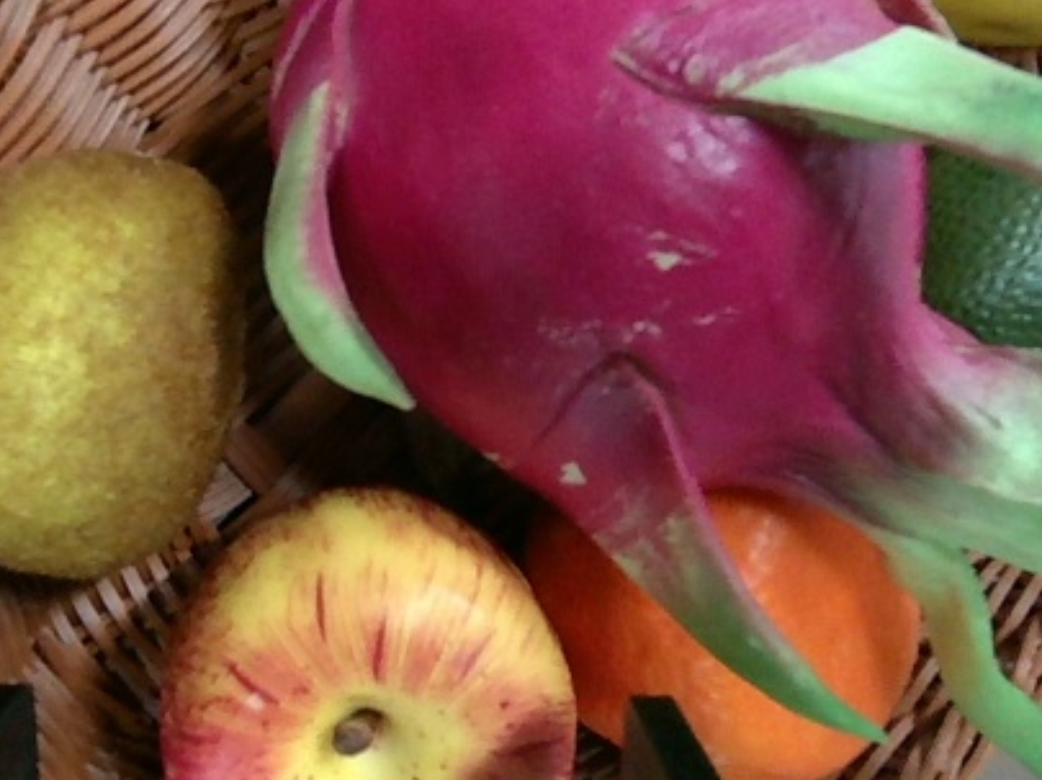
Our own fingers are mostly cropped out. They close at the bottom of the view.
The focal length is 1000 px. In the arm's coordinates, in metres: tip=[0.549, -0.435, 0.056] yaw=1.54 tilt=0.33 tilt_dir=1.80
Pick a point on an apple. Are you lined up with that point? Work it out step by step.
Apple: at (366, 714)
Spot straight below the gripper: (331, 751)
Gap right in the picture ≈ 0.005 m
Gap up in the picture ≈ 0.007 m
Picture right, in the arm's axes = (cos(yaw), sin(yaw)) = (cos(1.54), sin(1.54)) = (0.031, 1.000)
Picture up, in the arm's axes = (-sin(yaw), cos(yaw)) = (-1.000, 0.031)
Move = gap right × picture right + gap up × picture up = 0.005 × (0.031, 1.000) + 0.007 × (-1.000, 0.031) = (-0.007, 0.005) m
New position = tip + move = (0.549, -0.435) + (-0.007, 0.005) = (0.542, -0.430) m
Length of the move = √((-0.007)² + 0.005²) = 0.009 m
Lined up (within 0.02 m)? 0.009 < 0.02, so yes
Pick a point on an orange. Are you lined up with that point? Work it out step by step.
Orange: at (816, 601)
Spot straight below the gripper: (331, 751)
Gap right in the picture ≈ 0.080 m
Gap up in the picture ≈ 0.021 m
Picture right, in the arm's axes = (cos(yaw), sin(yaw)) = (cos(1.54), sin(1.54)) = (0.031, 1.000)
Picture up, in the arm's axes = (-sin(yaw), cos(yaw)) = (-1.000, 0.031)
Move = gap right × picture right + gap up × picture up = 0.080 × (0.031, 1.000) + 0.021 × (-1.000, 0.031) = (-0.019, 0.081) m
New position = tip + move = (0.549, -0.435) + (-0.019, 0.081) = (0.530, -0.354) m
Length of the move = √((-0.019)² + 0.081²) = 0.083 m
Lined up (within 0.02 m)? 0.083 ≥ 0.02, so no
